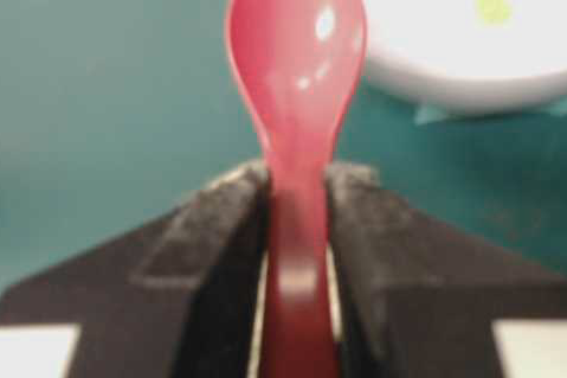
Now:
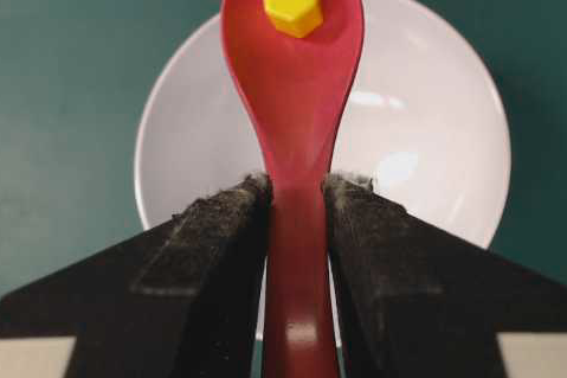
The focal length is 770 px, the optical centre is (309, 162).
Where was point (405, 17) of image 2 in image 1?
out of view
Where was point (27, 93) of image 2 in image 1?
out of view
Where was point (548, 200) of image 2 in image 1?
out of view
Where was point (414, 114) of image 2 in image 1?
out of view
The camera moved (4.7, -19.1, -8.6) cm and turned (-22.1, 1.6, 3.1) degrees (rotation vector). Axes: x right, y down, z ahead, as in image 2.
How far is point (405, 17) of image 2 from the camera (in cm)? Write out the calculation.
In image 1: out of view, so can't triangulate
Estimated depth ≈ 33.3 cm
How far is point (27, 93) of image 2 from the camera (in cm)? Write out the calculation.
In image 1: out of view, so can't triangulate
Estimated depth ≈ 41.4 cm
